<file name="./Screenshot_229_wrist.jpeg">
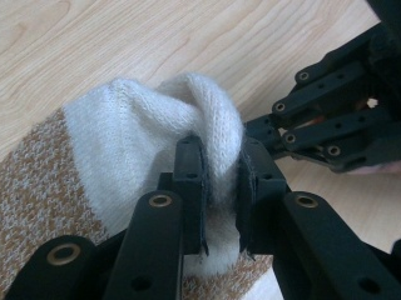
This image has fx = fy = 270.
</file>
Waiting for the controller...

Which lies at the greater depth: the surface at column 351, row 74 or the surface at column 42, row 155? the surface at column 42, row 155
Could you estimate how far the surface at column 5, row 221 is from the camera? 147 mm
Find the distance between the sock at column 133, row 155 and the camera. 138 mm
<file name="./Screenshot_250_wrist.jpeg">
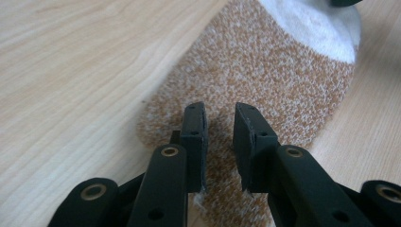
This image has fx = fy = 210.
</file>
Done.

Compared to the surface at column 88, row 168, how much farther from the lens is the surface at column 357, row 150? 35 mm
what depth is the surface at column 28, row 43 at 171 mm
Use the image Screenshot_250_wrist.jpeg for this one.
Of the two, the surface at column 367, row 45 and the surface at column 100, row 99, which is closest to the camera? the surface at column 100, row 99
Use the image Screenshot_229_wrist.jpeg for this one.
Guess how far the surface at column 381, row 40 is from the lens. 135 mm
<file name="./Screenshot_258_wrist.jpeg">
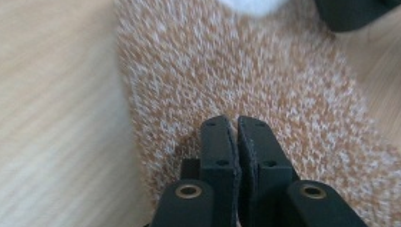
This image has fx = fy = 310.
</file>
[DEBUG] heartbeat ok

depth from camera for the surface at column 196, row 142 116 mm
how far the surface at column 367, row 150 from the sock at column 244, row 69 63 mm
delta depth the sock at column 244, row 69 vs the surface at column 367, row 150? 21 mm
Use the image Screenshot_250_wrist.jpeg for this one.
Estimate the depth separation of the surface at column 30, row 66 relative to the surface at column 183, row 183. 105 mm
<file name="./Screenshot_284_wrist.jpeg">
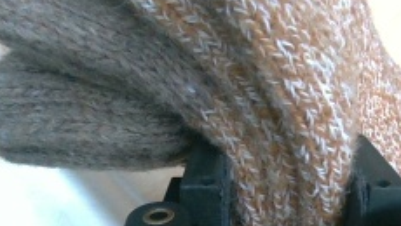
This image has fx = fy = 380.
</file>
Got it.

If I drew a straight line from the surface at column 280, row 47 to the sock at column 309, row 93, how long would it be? 11 mm
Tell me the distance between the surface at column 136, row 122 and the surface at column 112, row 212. 194 mm
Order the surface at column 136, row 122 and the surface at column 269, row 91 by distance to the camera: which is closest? the surface at column 269, row 91
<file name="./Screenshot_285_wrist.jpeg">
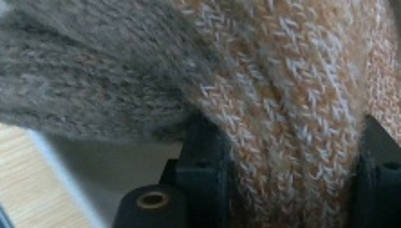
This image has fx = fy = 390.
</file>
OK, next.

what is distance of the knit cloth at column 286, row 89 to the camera 76 mm
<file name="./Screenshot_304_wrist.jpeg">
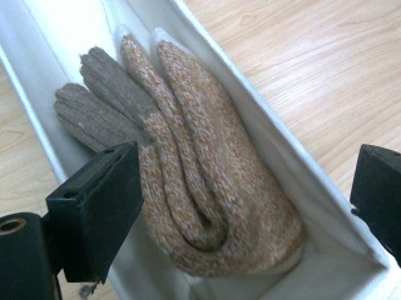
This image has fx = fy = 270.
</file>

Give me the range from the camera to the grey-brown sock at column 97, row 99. 160 mm
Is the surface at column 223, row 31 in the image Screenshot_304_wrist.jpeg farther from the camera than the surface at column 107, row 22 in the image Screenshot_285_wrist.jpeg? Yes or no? yes
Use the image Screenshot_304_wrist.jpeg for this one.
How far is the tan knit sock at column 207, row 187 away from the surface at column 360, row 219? 65 mm
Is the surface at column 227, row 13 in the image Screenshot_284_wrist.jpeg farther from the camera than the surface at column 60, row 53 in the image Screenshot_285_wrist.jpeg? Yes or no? no
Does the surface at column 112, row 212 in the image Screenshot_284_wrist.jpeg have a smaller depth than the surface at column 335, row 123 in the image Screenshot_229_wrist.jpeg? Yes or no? no
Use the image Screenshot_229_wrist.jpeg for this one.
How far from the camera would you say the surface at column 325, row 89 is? 148 mm
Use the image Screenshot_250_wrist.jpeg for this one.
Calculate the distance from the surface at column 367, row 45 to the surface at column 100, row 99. 285 mm
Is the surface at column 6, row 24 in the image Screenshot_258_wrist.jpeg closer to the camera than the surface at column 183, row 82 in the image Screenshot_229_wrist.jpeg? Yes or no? no
